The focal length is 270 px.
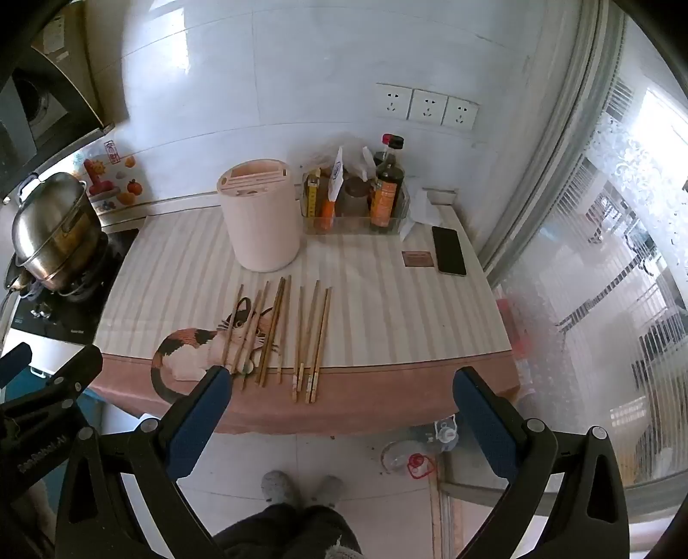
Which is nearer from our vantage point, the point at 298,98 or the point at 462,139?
the point at 298,98

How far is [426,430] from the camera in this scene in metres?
0.90

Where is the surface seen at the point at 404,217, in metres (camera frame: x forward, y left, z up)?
(0.604, -0.147, 0.179)

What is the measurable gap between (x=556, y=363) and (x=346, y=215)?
62.8cm

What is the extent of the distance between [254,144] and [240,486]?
1276 mm

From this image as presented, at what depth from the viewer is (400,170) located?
51.9 centimetres

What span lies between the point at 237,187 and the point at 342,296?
294mm

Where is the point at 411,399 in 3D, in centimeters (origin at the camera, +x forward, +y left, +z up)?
(42.9, -12.0, -18.9)

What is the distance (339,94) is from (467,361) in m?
0.63

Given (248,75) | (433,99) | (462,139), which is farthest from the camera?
(462,139)

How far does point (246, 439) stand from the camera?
39.18 inches

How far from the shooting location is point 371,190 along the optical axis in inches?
22.43

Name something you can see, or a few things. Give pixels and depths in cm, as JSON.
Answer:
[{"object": "phone", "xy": [449, 250], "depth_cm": 62.5}, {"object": "floor", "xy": [373, 509], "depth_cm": 84.9}, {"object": "small card", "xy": [417, 259], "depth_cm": 60.6}]

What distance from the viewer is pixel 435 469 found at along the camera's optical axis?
93.0 centimetres

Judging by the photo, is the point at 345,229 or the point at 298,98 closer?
the point at 298,98

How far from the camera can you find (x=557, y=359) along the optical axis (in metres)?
0.46

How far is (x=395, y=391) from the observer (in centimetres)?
43.5

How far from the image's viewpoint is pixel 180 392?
398 mm
